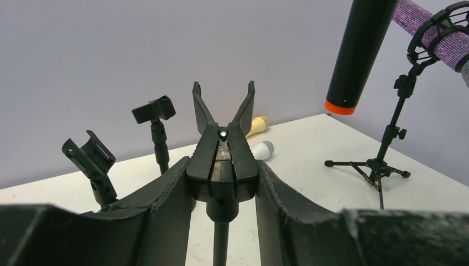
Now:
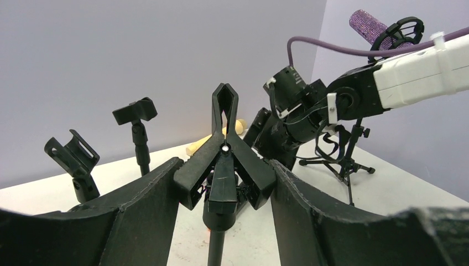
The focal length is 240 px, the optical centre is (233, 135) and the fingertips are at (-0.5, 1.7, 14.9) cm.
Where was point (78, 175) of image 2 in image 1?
[95, 177]
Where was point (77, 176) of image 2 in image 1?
[93, 177]
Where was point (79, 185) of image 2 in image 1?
[96, 186]
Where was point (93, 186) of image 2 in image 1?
[110, 187]
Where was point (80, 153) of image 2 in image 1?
[97, 154]
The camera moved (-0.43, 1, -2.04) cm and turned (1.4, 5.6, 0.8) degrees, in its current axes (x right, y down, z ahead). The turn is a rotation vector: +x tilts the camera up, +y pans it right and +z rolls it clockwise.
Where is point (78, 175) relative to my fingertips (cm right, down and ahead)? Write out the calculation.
Match in image 1: (95, 177)
Lens distortion: small
Without the rotation = (95, 177) rotated by (-1.4, -5.6, -0.8) degrees = (62, 188)
Shift in x = 62 - 78 = -16 px
Pixels from centre = 62 - 233 = -171 px
Depth = (focal length * move right - pixels from centre * move ahead) / shift = (240 * (-0.43) - (-171) * (-2.04)) / (-16) = (-103.2 - 348.84) / (-16) = -452.04 / (-16) = 28.3 cm
Right of the camera: about -18.5 cm
Down from the camera: about 4.7 cm
From the fingertips = (right, down, depth) - fingertips = (-18.5, 4.7, 28.3) - (-0.5, 1.7, 14.9) = (-18.0, 3.0, 13.4) cm
Between the fingers? no
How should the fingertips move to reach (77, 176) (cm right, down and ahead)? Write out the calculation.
Match in image 1: (93, 177)
Lens distortion: small, but the shift is too small to rely on once the turn is undone
Depth by eye: about 27.8 cm
Right of the camera: about -18.3 cm
Down from the camera: about 4.7 cm
From the fingertips = (right, down, depth) - fingertips = (-18.3, 4.7, 27.8) - (-0.5, 1.7, 14.9) = (-17.8, 3.0, 12.9) cm
Between the fingers? no
